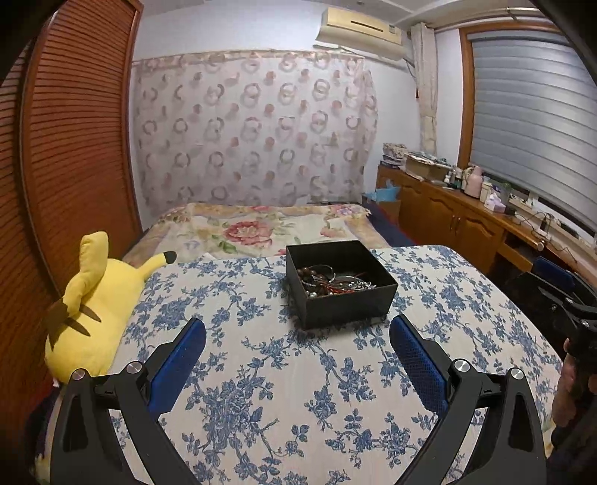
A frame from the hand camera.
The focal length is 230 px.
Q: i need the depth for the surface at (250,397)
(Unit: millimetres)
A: ~199 mm
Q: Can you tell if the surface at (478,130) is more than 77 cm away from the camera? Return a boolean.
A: True
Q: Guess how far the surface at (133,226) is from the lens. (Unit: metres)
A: ~1.023 m
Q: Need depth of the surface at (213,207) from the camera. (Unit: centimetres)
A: ~135.9 cm
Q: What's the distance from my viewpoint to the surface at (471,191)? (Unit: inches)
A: ~52.1 in
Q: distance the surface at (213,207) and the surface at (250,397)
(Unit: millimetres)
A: ~1331 mm
